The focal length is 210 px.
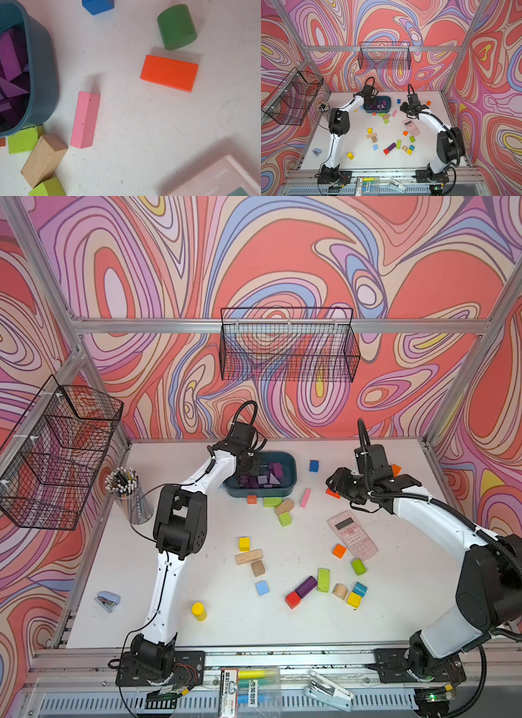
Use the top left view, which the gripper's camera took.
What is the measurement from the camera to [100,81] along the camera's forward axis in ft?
0.863

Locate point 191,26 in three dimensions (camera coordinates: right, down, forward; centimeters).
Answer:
(5.4, -6.3, 21.6)

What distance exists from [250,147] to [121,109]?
0.406ft

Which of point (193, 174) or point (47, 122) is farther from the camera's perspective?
point (47, 122)

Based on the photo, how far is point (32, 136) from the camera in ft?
0.891

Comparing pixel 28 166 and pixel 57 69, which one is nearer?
pixel 28 166

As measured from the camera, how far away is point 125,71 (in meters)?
0.254

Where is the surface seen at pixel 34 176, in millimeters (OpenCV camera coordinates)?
(-123, 95, 248)

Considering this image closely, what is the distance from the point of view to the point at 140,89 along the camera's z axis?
0.813ft

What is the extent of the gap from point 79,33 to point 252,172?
0.764 ft

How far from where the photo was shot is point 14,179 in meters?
0.296

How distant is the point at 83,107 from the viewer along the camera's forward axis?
0.769 ft

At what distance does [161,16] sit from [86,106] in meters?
0.117

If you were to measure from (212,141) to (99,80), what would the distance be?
0.444 ft

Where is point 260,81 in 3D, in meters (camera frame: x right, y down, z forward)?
(0.110, -0.014, 0.218)

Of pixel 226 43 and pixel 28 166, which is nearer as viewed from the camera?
pixel 226 43

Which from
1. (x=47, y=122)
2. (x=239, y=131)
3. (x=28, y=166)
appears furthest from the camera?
(x=47, y=122)

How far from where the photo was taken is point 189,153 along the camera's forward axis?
0.755 ft

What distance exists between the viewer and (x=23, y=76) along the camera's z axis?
268 millimetres

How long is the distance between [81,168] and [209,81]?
17.4cm

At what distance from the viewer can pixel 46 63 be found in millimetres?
256

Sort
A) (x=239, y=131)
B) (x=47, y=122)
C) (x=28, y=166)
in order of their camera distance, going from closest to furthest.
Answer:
(x=239, y=131)
(x=28, y=166)
(x=47, y=122)

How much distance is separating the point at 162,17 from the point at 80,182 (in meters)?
0.204
